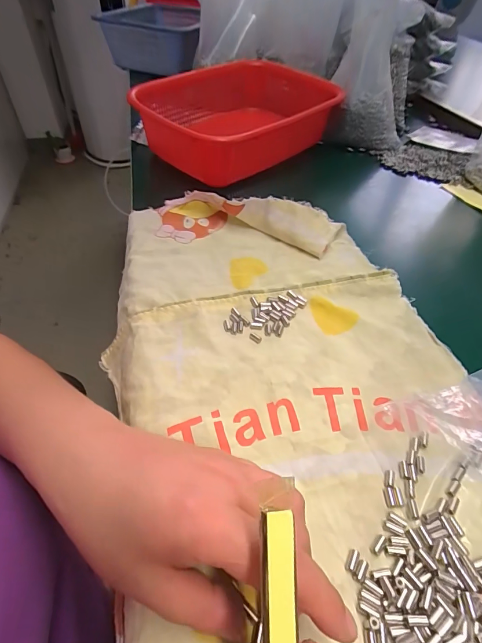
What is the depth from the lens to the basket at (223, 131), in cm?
55.2
